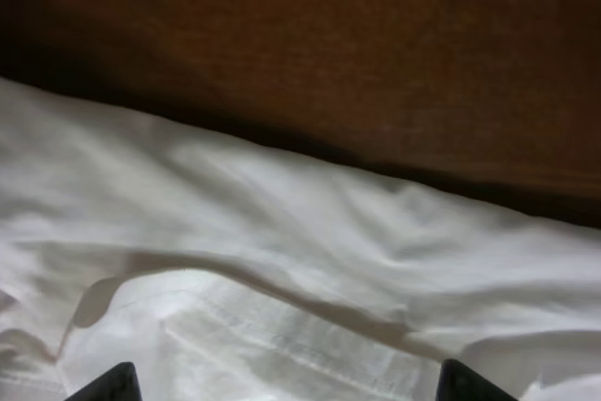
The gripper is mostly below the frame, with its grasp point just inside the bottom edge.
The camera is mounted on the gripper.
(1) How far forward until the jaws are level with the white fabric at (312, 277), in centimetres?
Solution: about 8.6 cm
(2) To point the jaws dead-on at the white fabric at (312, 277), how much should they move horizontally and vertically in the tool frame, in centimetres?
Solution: 0.9 cm to the right; 2.5 cm down
